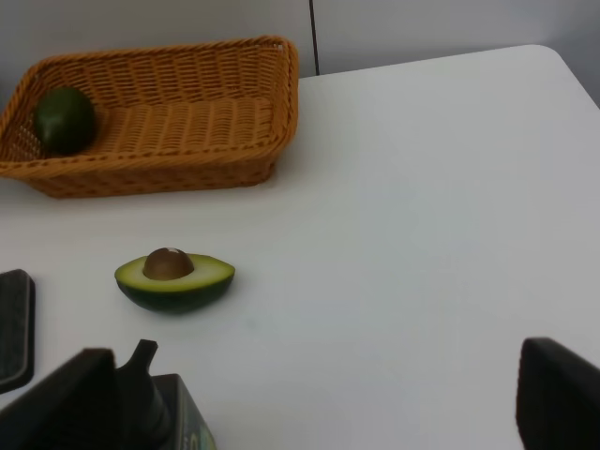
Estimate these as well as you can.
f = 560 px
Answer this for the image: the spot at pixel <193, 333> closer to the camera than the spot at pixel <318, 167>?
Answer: Yes
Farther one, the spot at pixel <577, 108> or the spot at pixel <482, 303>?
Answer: The spot at pixel <577, 108>
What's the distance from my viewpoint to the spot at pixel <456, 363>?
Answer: About 405 millimetres
